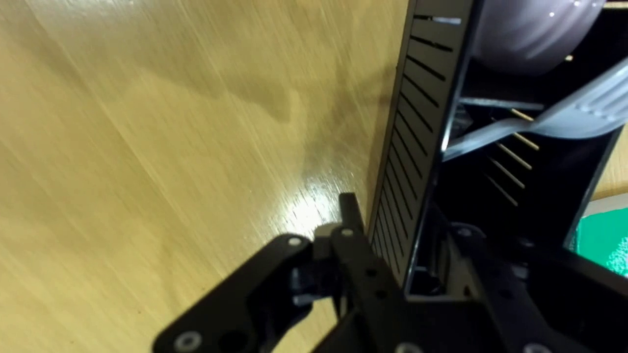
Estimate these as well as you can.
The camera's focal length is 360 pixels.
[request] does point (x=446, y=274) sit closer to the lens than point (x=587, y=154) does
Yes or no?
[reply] yes
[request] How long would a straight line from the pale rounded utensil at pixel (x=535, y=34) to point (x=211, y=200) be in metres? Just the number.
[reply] 0.213
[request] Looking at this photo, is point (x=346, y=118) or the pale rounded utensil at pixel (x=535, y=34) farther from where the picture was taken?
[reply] point (x=346, y=118)
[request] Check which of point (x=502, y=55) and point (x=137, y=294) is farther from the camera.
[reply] point (x=137, y=294)
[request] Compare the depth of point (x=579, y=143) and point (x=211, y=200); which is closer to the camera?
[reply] point (x=579, y=143)
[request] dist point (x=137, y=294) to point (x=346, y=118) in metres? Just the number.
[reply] 0.224
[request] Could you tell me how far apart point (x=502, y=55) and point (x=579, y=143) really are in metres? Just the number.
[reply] 0.052
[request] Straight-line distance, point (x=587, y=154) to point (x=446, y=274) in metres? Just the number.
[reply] 0.088
